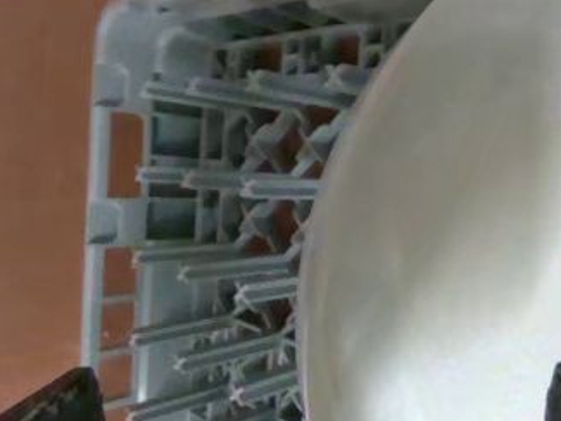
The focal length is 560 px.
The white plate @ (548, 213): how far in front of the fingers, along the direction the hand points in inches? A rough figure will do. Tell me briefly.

To be level with the white plate @ (548, 213), the gripper must still advance 3 inches.

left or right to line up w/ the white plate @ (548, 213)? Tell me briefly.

In this image, the white plate @ (548, 213) sits on the gripper's right.

